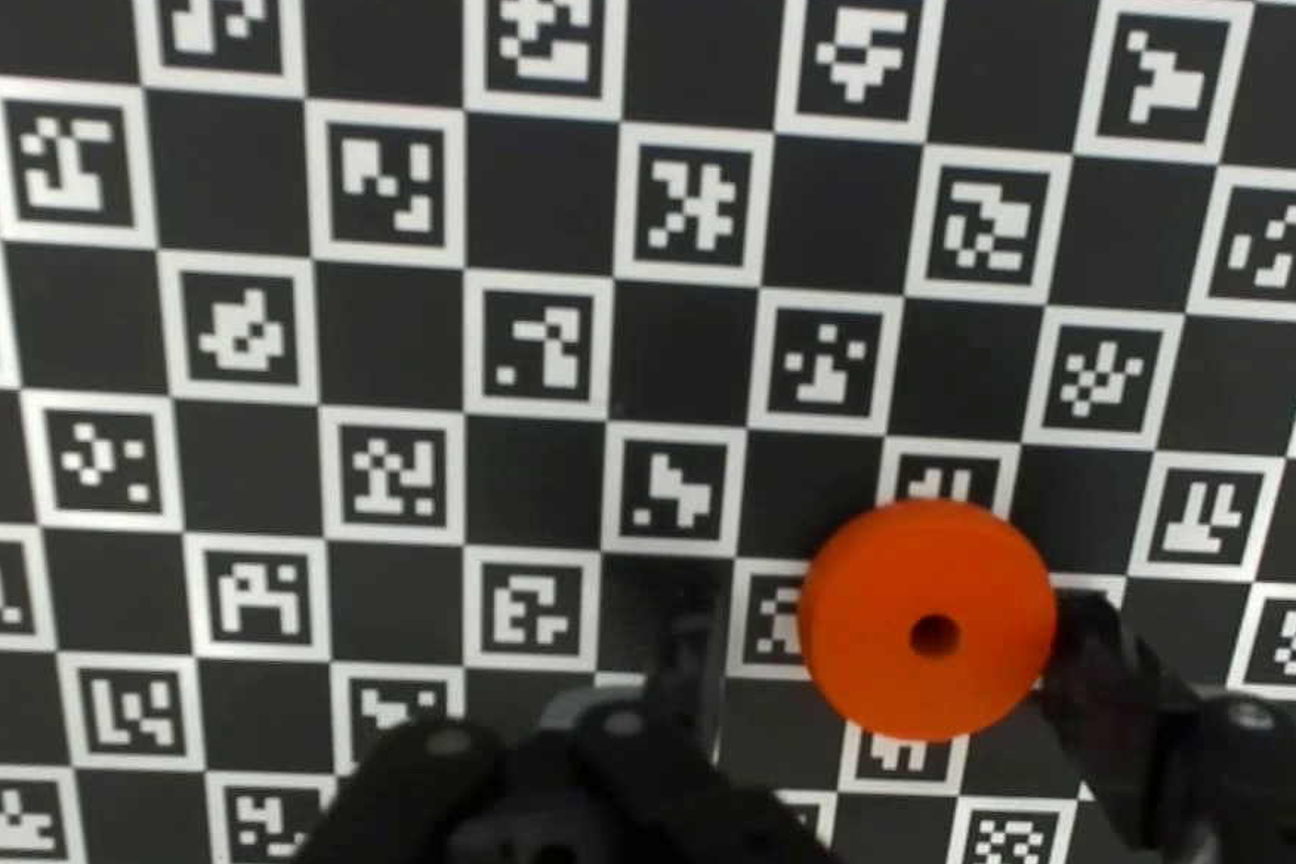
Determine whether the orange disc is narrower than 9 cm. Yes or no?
yes
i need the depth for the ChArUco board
about 15.2 cm
